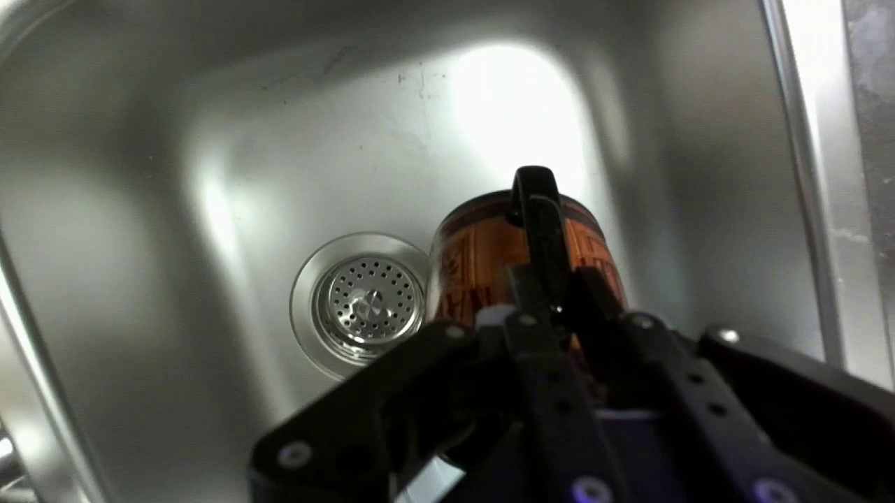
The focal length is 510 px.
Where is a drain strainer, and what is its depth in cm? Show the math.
Pixel: (361, 276)
Edge pixels: (297, 337), (423, 253)
Size in the image = sqrt((423 - 297)^2 + (337 - 253)^2) = 151 px
Actual size ≈ 10.9 cm
Distance from the camera = focal length * actual size / size in the image = 510 * 10.9 / 151 = 36.8 cm
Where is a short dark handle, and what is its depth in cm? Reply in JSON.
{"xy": [535, 208], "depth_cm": 17.5}
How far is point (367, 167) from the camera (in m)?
0.351
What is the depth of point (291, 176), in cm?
34.7
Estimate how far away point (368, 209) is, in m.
0.357
